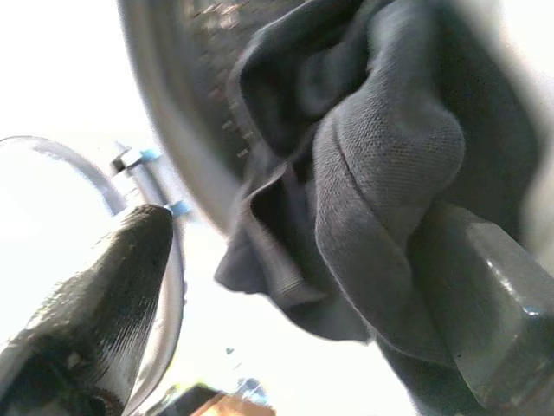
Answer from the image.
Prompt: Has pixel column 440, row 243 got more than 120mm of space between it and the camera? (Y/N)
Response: N

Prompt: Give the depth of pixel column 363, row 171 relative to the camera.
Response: It's 7.0cm away.

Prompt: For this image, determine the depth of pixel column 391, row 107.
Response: It's 7.2cm away.

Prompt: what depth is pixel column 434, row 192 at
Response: The depth is 7.3cm.

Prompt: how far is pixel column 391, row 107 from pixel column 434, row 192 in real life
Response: My estimate is 2.0cm.

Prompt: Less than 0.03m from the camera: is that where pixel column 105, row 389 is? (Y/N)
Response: N

